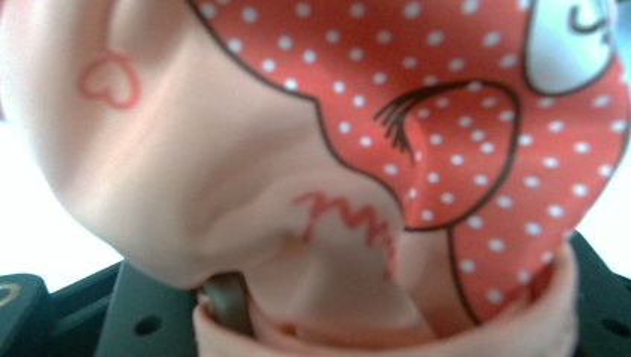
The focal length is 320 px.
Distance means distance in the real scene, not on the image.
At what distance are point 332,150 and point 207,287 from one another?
0.036 m

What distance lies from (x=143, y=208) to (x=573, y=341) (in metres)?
0.078

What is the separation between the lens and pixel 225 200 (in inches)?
2.25

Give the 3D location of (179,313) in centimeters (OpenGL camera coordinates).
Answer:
(-2.6, -2.7, -6.3)

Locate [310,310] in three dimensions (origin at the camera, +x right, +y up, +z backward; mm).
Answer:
(-1, -25, -61)

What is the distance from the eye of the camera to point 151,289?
0.218 feet

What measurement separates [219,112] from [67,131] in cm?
2.6

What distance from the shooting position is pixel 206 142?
0.175ft

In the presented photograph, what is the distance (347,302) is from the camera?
0.201 feet

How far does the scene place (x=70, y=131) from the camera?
0.054m

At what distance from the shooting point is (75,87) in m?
0.053

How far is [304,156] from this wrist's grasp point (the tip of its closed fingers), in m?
0.058

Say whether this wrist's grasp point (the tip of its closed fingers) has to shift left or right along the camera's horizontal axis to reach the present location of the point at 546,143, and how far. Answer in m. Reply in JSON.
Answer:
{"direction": "right", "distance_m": 0.028}

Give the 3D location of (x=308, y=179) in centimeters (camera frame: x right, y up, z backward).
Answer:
(-0.1, 0.0, -5.7)

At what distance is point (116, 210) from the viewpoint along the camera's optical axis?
54 mm

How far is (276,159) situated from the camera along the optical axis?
2.23 inches

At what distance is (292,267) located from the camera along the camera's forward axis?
60 mm

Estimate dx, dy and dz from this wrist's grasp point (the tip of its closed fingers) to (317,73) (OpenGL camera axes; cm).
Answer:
(-1.0, 2.4, 5.8)

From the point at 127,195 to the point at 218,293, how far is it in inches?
0.97

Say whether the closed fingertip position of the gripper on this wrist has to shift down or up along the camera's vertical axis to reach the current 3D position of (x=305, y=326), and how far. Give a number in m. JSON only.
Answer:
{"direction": "down", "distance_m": 0.022}
